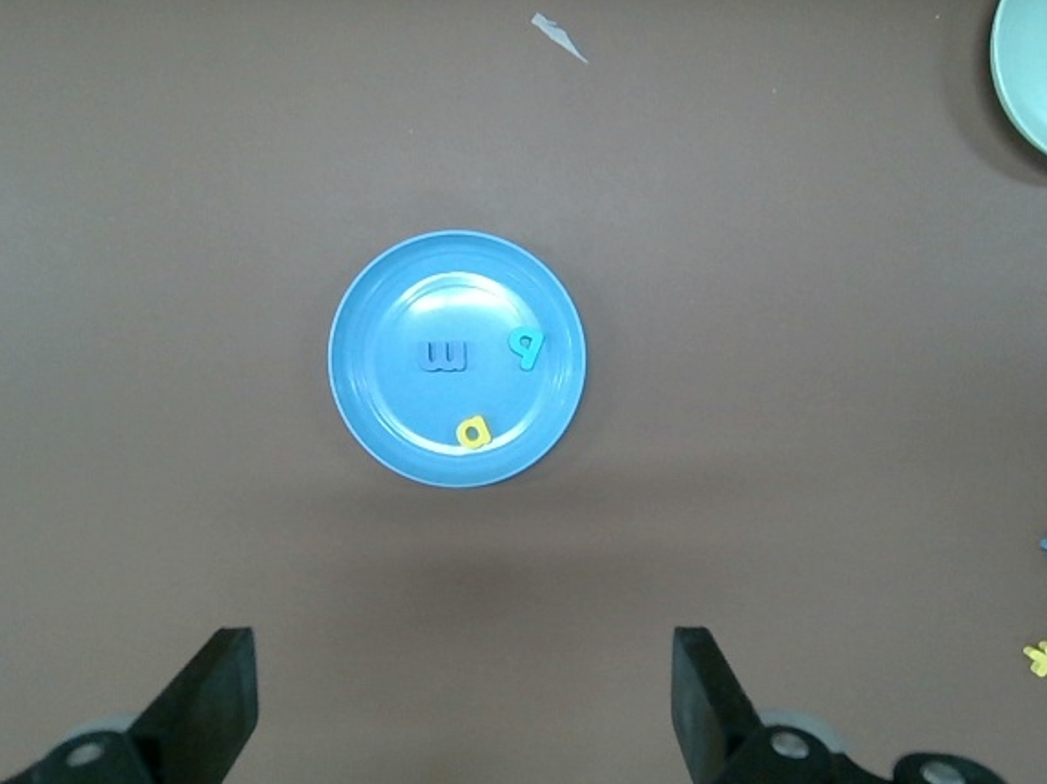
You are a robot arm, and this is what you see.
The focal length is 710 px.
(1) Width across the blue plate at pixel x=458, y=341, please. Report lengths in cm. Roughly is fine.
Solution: Approximately 20 centimetres.
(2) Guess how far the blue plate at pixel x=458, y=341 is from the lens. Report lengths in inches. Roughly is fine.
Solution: Depth: 22 inches.
